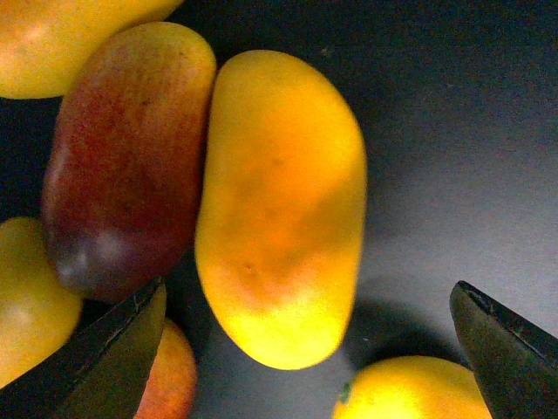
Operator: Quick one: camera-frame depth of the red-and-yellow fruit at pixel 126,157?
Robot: About 12.0 cm
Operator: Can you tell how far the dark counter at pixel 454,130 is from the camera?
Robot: About 14.6 cm
